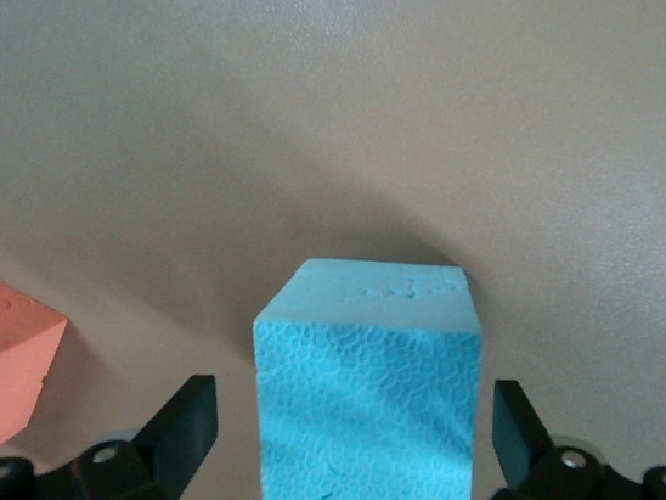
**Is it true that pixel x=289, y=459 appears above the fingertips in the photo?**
No.

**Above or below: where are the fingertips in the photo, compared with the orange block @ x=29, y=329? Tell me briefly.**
The fingertips appear below the orange block @ x=29, y=329 in the photo.

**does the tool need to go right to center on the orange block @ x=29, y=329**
no

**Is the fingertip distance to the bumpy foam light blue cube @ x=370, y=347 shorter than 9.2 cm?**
yes

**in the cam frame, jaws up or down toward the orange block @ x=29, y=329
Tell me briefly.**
In image space, the end effector points at the orange block @ x=29, y=329 after moving up.

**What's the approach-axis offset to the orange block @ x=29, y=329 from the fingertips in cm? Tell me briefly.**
The gripper's remaining advance to be level with the orange block @ x=29, y=329 is 1.8 cm.

